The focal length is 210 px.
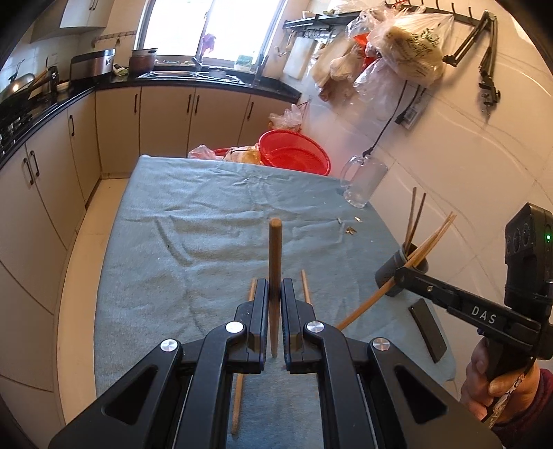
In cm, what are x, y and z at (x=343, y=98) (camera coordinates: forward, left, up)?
(88.6, -35.2, 67.2)

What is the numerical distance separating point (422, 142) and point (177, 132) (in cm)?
141.8

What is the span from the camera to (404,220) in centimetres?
64.9

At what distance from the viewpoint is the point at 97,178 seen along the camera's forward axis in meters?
1.180

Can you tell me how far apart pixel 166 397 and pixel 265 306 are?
6.2 centimetres

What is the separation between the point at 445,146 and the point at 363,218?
381 millimetres

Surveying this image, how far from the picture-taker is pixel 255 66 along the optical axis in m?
1.430

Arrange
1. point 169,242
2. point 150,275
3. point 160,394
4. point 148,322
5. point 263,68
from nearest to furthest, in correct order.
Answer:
point 160,394, point 148,322, point 150,275, point 169,242, point 263,68

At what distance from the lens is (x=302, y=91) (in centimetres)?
124.6

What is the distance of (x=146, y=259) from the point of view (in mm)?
289

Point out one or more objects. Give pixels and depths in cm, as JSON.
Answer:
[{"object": "dark cup", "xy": [390, 268], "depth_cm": 38.9}, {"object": "brown chopstick", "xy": [275, 249], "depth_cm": 10.4}, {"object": "blue-grey cloth", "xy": [207, 225], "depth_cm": 37.9}]

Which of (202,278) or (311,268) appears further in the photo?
(311,268)

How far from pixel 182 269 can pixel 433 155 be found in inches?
29.85

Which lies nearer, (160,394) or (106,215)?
(160,394)

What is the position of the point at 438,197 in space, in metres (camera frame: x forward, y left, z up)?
(0.518, -0.520, 0.106)

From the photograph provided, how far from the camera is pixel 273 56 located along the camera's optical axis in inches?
53.59

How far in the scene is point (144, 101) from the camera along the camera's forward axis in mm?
982

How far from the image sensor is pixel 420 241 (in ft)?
1.931
